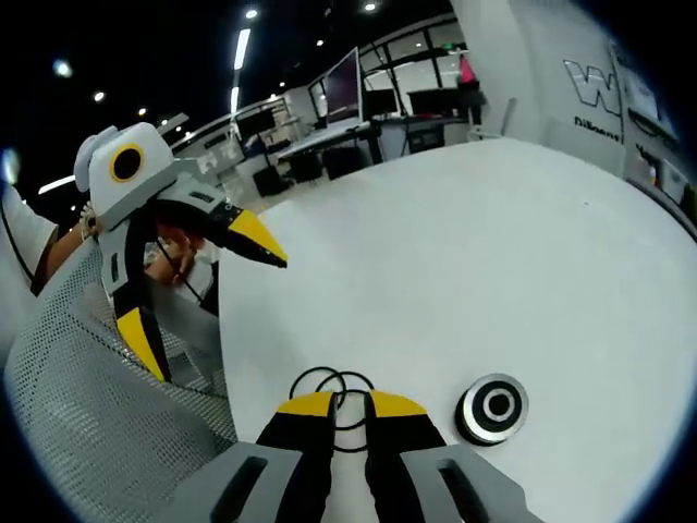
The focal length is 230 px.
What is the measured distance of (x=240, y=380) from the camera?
165 millimetres

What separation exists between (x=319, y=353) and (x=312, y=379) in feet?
0.076

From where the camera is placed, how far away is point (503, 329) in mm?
144

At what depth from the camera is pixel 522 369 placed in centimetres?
11.6

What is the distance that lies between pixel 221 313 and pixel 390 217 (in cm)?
25.4

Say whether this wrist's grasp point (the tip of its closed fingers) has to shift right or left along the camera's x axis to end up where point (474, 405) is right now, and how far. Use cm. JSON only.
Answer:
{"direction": "right", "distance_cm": 6.2}

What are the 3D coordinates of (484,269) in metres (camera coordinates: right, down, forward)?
(0.128, -0.008, 0.196)

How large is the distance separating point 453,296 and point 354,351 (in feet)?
0.309

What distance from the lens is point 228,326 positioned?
22.0 centimetres

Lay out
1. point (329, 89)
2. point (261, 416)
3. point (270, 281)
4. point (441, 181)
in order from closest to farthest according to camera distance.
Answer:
point (261, 416), point (270, 281), point (441, 181), point (329, 89)

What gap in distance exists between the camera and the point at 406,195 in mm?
360

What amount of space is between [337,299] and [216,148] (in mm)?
5451

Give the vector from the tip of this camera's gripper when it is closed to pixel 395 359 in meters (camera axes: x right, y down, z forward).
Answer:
(0.027, -0.004, 0.029)

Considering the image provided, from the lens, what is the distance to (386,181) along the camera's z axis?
0.436 metres

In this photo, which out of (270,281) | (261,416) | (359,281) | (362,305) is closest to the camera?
(261,416)

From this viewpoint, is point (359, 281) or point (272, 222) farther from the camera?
point (272, 222)

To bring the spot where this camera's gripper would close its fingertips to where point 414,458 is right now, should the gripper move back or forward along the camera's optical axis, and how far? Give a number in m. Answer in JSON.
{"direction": "back", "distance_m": 0.075}

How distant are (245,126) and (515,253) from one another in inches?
147.45

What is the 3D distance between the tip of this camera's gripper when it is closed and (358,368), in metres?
0.030

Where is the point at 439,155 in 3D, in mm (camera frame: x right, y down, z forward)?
(246, -341, 544)

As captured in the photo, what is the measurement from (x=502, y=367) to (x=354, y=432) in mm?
107

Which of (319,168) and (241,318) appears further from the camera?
(319,168)

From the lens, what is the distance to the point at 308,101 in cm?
400.4

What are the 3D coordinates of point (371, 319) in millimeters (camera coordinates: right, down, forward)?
(17, 35, 186)

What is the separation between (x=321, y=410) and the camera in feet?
0.268

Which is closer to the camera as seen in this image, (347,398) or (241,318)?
(347,398)

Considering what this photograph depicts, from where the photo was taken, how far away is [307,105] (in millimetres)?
4046
